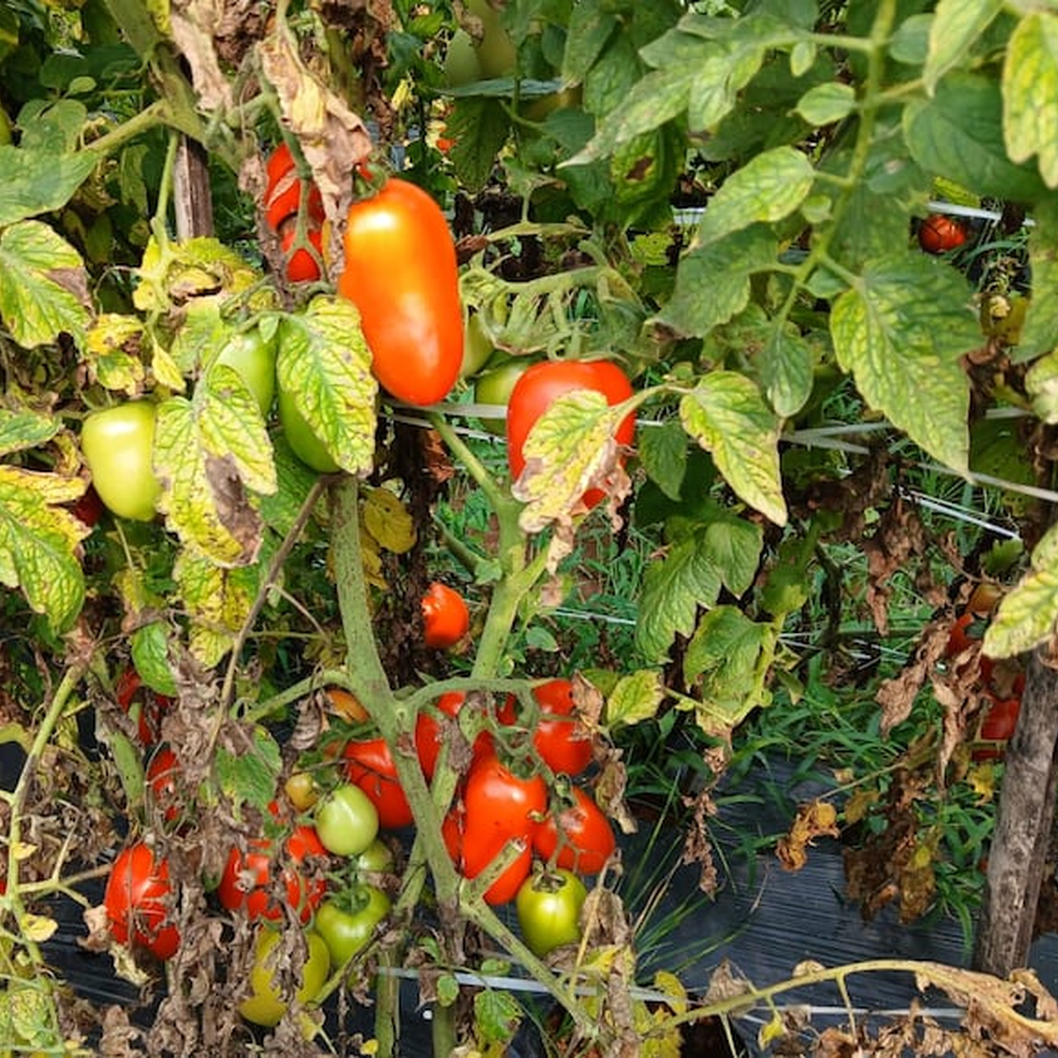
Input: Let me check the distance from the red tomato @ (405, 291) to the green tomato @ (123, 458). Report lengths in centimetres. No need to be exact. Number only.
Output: 14
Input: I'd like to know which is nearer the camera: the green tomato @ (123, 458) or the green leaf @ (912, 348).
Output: green leaf
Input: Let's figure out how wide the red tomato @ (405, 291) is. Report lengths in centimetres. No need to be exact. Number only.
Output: 5
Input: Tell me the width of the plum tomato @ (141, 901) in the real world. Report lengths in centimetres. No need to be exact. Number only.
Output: 4
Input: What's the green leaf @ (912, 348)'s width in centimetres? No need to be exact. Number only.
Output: 5
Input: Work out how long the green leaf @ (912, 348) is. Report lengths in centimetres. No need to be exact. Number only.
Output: 8
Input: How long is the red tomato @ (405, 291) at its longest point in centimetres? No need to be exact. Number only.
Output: 9
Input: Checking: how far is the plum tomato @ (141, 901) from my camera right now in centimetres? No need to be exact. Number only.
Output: 89
